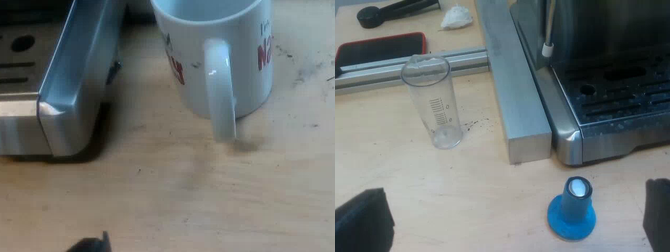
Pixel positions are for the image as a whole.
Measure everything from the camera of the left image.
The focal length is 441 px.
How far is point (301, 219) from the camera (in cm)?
30.3
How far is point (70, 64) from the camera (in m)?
0.33
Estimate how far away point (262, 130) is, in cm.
34.8
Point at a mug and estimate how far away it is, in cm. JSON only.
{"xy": [213, 50], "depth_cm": 28.3}
